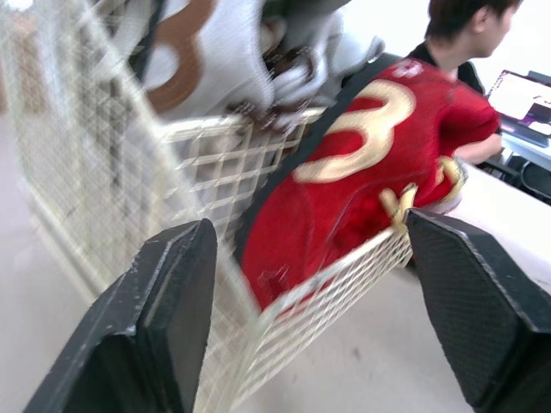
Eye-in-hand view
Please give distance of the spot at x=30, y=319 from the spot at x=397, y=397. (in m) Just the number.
0.214

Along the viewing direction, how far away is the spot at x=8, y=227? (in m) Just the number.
0.227

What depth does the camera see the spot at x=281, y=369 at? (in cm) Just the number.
19.9

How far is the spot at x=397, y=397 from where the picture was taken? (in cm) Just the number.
20.4

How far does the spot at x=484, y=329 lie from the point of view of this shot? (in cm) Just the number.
6.6

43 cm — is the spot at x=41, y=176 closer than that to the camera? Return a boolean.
True

